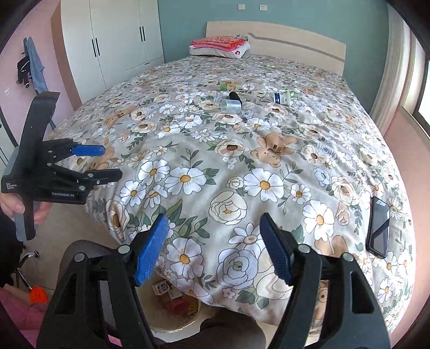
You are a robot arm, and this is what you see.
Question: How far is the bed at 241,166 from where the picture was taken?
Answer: Approximately 338 mm.

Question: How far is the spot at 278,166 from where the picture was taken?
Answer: Approximately 334 mm.

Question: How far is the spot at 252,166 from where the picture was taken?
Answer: Approximately 334 mm.

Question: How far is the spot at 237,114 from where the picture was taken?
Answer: Approximately 515 mm.

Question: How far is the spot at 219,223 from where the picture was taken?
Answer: Approximately 250 mm.

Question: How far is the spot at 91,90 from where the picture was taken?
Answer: Approximately 1409 mm.

